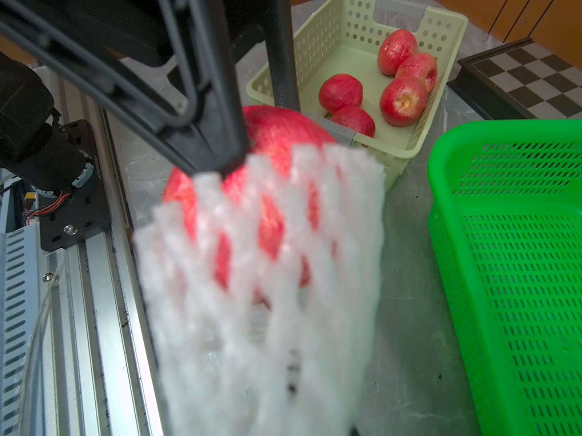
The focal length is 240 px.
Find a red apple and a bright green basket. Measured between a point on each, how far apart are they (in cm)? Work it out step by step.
Red apple: at (340, 93), depth ≈ 33.7 cm
Bright green basket: at (549, 217), depth ≈ 30.4 cm
Difference across the image ≈ 30.1 cm
Depth difference = 33.7 - 30.4 = 3.3 cm
Straight-line distance = √(difference across the image² + depth difference²) = √(30.1² + 3.3²) = 30.3 cm
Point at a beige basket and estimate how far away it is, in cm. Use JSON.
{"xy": [340, 37], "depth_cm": 47.0}
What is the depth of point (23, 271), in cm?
27.8
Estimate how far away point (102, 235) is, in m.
0.301
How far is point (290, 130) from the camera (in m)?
0.076
